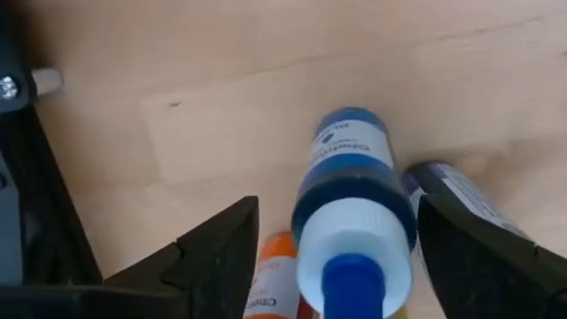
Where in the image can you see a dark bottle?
[457, 194]

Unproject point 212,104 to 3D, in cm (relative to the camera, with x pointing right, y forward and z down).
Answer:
(-3.4, 18.0, -2.6)

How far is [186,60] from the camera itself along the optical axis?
0.570 ft

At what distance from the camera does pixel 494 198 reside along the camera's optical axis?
0.173 metres

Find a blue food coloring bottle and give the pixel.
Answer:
(350, 200)

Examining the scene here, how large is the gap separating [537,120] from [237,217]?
144mm

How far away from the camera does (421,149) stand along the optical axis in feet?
0.562

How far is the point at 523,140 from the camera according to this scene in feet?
0.532

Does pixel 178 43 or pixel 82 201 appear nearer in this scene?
pixel 178 43

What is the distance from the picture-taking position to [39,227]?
19.2 centimetres

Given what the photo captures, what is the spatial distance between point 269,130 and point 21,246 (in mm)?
131

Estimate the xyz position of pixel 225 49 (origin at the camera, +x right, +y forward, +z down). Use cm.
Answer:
(-2.7, 16.9, -5.0)

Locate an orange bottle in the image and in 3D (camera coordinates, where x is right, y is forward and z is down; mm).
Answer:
[271,292], at (-5, 154, 54)

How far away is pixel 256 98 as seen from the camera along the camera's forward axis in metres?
0.175

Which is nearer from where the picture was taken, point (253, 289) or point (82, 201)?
point (253, 289)

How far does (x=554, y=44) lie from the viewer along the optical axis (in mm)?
146

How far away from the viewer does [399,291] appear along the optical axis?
0.080 meters

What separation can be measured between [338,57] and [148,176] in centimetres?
11.6

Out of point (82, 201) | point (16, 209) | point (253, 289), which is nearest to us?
point (253, 289)

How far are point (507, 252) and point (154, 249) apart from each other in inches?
7.54
